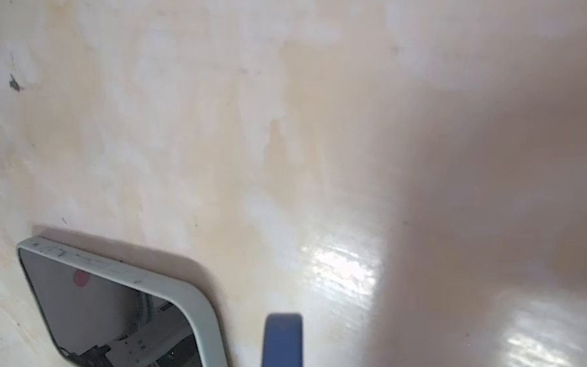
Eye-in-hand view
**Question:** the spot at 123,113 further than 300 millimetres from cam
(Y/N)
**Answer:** N

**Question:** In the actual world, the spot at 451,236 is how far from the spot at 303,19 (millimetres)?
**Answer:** ~56 millimetres

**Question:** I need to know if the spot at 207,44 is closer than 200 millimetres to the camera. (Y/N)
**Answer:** Y

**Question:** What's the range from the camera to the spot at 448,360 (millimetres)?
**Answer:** ~108 millimetres

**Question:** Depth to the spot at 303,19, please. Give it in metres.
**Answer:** ~0.104 metres

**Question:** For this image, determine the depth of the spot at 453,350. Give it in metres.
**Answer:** ~0.106 metres

